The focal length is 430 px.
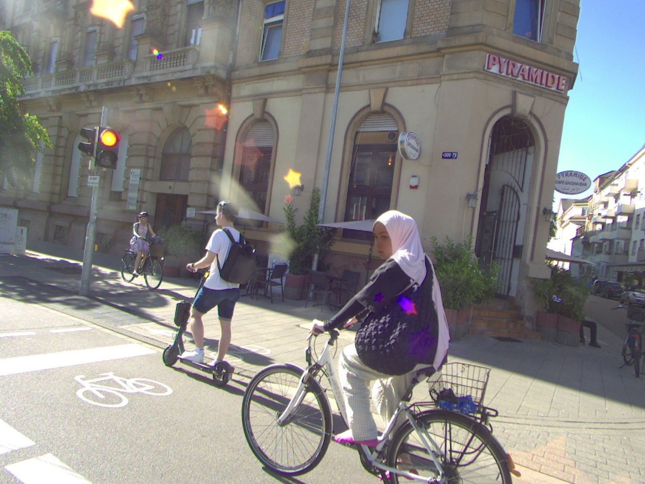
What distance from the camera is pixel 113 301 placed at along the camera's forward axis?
829 cm

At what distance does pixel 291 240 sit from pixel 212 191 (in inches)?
155

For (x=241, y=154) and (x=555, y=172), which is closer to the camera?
(x=555, y=172)

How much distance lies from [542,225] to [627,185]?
1866 inches

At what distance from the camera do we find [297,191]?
1194 cm

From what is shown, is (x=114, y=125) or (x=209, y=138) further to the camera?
(x=114, y=125)

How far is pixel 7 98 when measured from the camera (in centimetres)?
1441

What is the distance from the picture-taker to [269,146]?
1331cm

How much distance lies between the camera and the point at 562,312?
1010 cm

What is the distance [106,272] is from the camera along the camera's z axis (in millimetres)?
12420

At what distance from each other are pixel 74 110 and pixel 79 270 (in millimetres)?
9995

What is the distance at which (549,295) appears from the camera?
32.5 ft

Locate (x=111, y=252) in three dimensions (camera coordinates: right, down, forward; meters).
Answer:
(-8.17, 0.39, 16.89)

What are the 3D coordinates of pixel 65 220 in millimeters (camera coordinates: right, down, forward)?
(-11310, -917, 19220)

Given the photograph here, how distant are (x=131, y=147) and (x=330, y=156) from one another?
31.4 feet

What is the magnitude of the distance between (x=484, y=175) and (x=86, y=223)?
15779 mm

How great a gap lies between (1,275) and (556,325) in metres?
12.7

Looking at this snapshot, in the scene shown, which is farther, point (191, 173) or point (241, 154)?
point (191, 173)

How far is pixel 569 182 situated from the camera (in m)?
11.4

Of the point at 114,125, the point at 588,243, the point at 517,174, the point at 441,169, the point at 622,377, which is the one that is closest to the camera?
the point at 622,377

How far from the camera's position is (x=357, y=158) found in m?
11.9

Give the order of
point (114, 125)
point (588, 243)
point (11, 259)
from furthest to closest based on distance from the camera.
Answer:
point (588, 243) → point (114, 125) → point (11, 259)

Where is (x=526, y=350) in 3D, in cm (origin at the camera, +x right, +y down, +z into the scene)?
(403, 206, 836)
